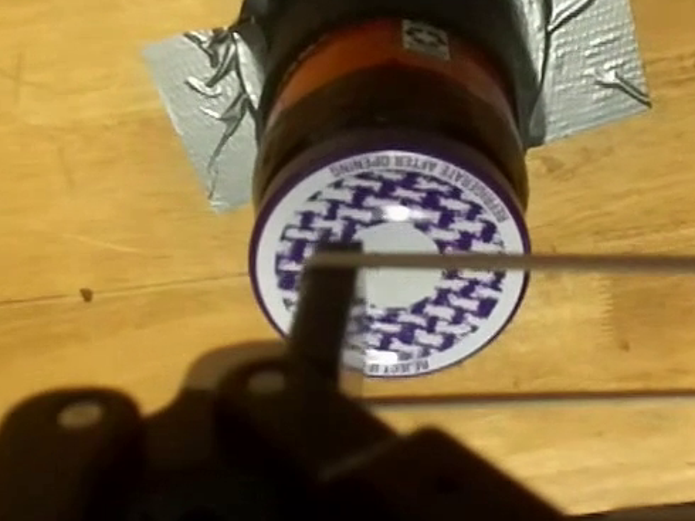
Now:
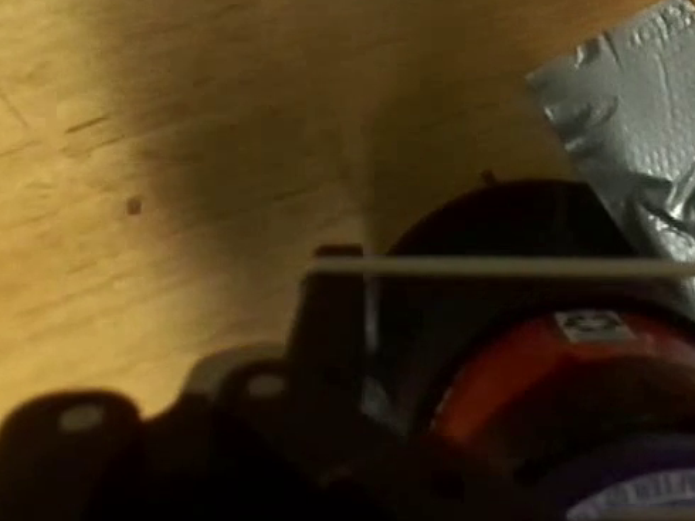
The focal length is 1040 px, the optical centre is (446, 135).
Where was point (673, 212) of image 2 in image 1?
out of view
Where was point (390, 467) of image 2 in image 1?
on the gripper
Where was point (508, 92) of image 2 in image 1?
out of view
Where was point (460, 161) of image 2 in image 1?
out of view
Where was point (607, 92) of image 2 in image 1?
out of view
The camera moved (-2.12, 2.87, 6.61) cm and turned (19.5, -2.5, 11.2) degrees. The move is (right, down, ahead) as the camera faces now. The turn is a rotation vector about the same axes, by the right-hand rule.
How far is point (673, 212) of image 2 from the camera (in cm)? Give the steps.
In image 1: out of view, so can't triangulate
Depth: about 27.1 cm
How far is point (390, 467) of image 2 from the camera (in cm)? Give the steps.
In image 1: it moves with the camera, so can't triangulate
Depth: about 9.3 cm
